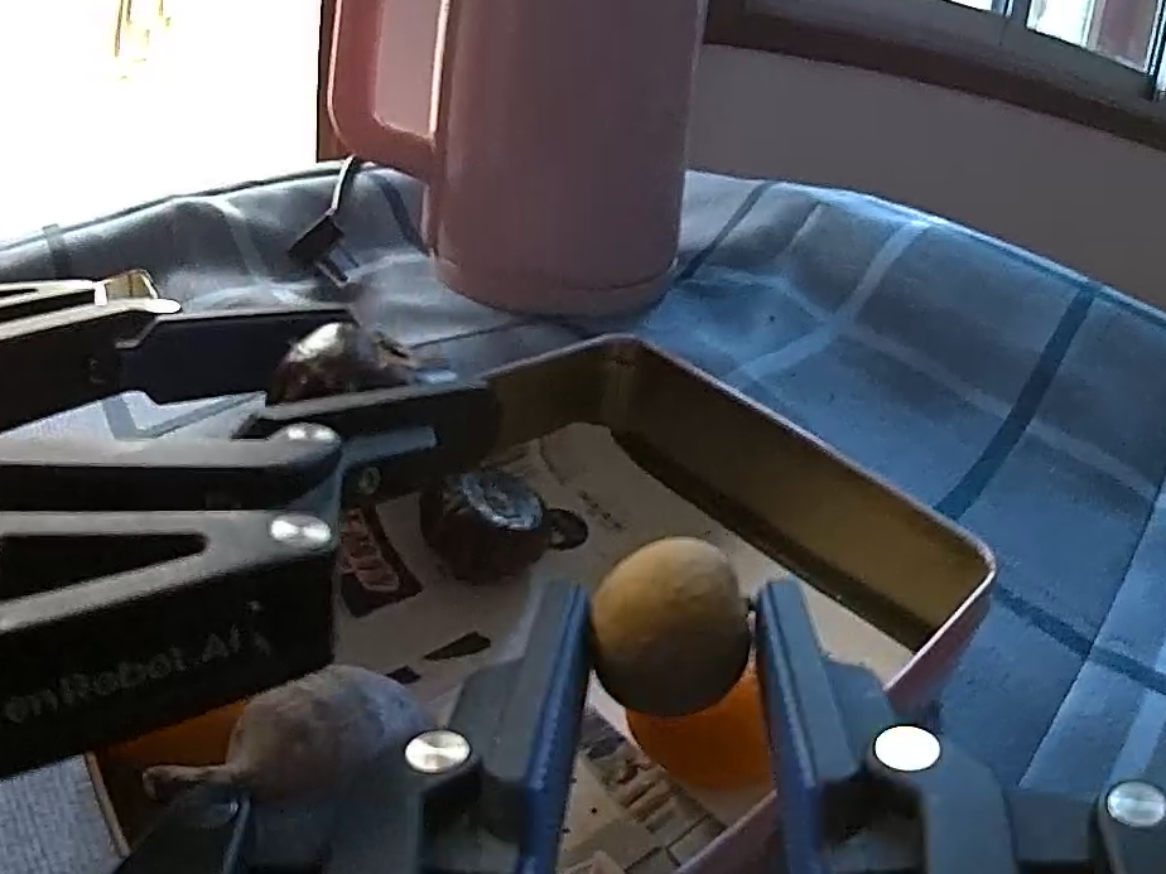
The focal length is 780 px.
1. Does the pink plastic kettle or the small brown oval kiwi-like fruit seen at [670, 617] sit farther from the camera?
the pink plastic kettle
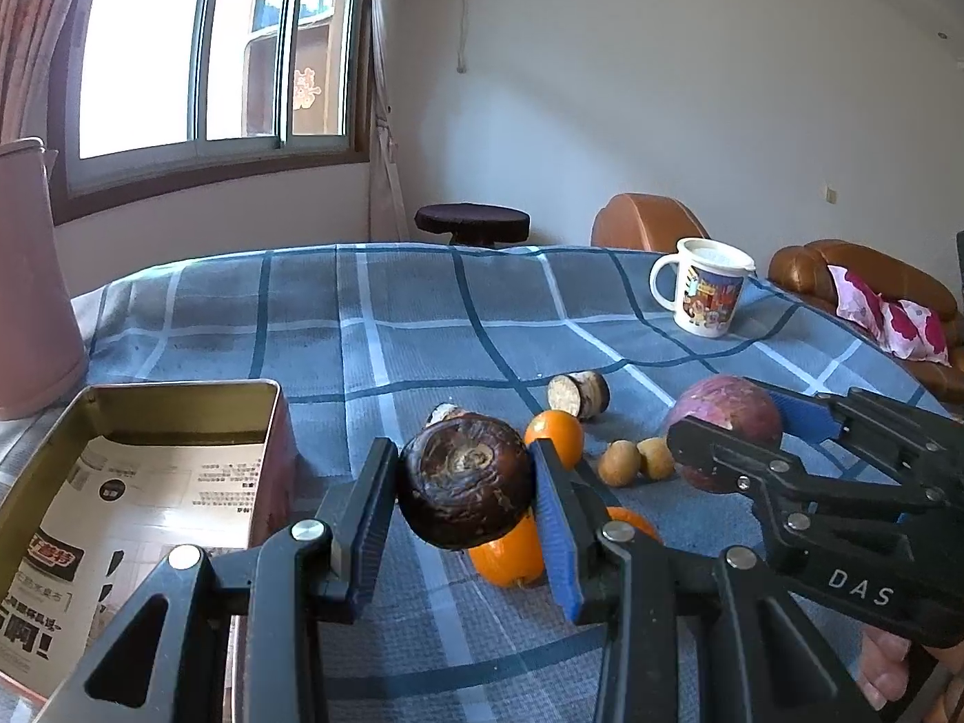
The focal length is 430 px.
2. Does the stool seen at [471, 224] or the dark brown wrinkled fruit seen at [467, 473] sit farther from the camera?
the stool
